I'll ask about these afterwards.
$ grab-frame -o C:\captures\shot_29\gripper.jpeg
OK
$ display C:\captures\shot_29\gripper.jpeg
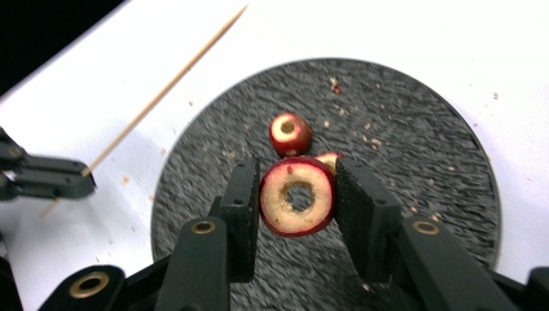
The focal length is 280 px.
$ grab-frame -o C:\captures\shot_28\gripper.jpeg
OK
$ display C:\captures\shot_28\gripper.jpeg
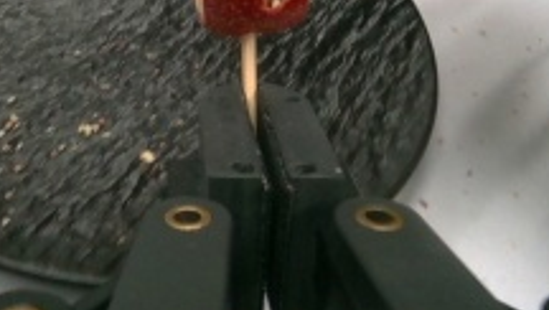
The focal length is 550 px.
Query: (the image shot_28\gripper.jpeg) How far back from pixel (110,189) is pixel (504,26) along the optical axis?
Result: 108 millimeters
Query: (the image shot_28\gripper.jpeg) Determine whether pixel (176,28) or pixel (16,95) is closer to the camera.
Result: pixel (16,95)
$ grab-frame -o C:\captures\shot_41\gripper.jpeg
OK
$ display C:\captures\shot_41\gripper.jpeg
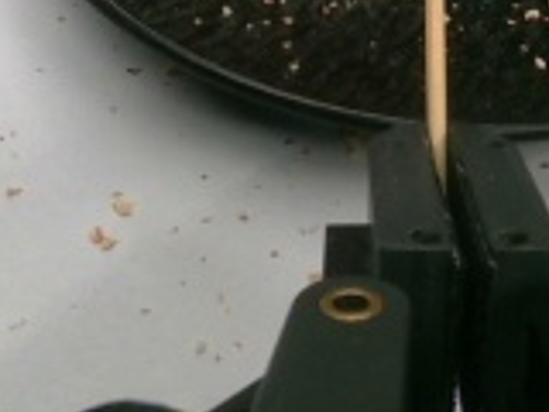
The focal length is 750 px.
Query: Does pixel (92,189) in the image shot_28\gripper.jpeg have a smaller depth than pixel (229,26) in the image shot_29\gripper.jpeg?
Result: yes
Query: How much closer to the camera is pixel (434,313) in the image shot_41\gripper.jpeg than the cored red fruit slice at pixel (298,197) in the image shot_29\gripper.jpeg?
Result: 108 millimeters
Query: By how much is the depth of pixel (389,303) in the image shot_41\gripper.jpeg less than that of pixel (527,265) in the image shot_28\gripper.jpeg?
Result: 118 millimeters
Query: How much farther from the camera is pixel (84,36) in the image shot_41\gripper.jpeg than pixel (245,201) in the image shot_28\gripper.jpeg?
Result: 103 millimeters
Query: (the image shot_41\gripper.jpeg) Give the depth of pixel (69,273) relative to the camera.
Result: 149 millimeters
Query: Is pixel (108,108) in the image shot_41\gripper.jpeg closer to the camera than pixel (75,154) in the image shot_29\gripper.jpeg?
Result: yes
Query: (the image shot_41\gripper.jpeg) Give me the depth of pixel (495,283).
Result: 73 millimeters
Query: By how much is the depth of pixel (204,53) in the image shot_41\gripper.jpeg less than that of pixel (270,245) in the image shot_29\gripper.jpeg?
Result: 25 millimeters
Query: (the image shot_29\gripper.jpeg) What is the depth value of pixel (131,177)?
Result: 249 millimeters
